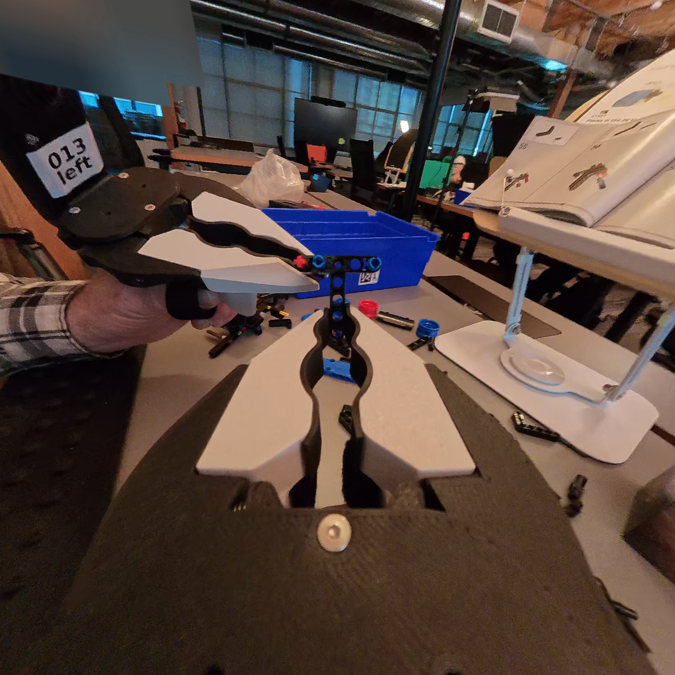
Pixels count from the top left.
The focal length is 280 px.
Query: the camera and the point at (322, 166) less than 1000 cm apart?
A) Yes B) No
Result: A
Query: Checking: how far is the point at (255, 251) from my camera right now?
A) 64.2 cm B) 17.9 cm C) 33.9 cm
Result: B
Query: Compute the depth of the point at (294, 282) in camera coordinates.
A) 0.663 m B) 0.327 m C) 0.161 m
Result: C
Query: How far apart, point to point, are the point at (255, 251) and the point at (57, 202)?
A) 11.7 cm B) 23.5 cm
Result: A
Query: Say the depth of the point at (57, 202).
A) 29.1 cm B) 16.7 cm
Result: B
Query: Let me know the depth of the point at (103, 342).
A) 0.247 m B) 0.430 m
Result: A
